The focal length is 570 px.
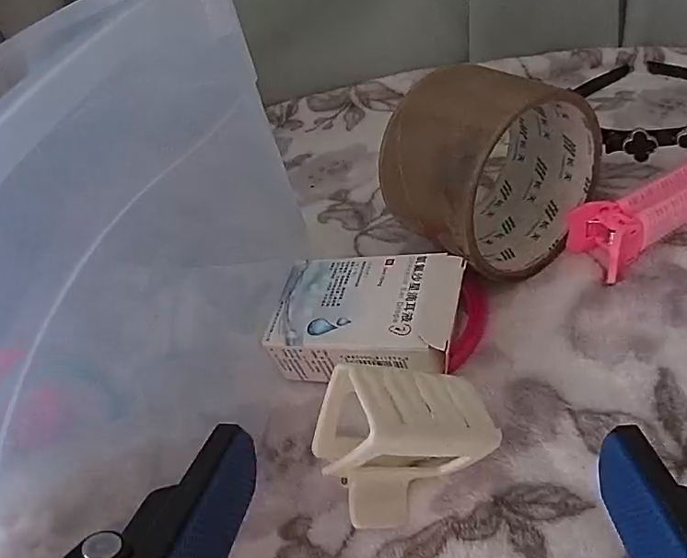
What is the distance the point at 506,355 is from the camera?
0.214 meters

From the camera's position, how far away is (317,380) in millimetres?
232

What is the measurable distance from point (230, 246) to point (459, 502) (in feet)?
0.398

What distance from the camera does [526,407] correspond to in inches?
7.65

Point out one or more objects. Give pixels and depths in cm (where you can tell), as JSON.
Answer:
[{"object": "brown tape roll", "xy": [483, 168]}, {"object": "small white box", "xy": [367, 316], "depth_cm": 21.2}]

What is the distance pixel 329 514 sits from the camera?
0.191m

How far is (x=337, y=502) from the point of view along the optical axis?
19.3 centimetres

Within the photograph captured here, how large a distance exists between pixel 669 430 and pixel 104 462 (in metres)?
0.180

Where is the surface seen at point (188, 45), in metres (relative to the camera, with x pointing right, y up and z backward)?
(-0.051, 0.073, -0.164)

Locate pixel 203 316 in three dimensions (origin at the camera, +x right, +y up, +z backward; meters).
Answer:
(-0.048, -0.013, -0.189)

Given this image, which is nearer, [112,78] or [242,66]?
[112,78]

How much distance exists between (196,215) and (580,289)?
157 millimetres

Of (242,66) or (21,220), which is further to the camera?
(242,66)

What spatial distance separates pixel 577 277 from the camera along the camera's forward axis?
0.752 feet

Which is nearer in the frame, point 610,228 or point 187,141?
point 187,141

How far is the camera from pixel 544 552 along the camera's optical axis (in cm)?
15.5

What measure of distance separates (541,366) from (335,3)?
0.941 ft

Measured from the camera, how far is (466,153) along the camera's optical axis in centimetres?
20.0
